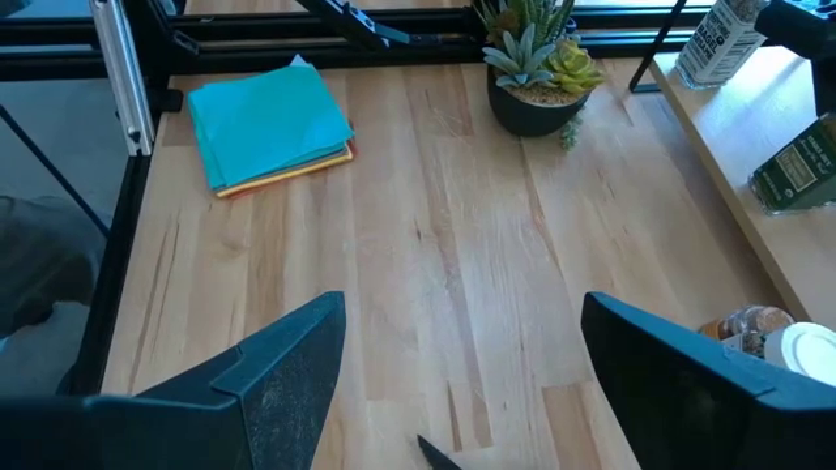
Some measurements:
right shift needed to reach the spice jar @ [759, 319]? Yes
gripper pushed 10 cm where it points... still short of the spice jar @ [759, 319]? Yes
